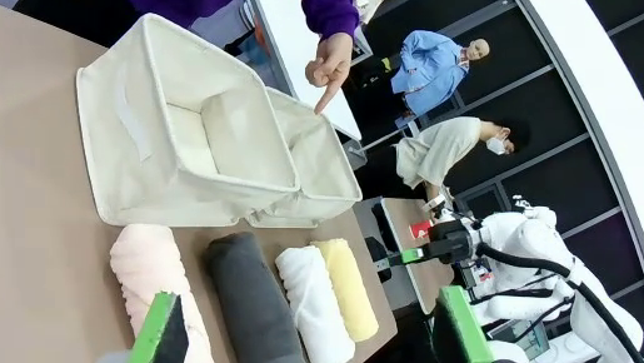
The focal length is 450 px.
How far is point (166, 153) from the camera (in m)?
0.453
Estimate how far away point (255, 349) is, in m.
0.549
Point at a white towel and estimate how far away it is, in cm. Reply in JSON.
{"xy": [300, 267], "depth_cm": 73.4}
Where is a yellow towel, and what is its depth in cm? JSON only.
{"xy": [343, 267], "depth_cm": 90.2}
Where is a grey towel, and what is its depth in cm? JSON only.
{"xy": [261, 331], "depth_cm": 55.5}
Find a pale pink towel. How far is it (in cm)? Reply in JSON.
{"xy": [145, 255], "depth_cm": 43.9}
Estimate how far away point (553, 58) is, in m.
3.847
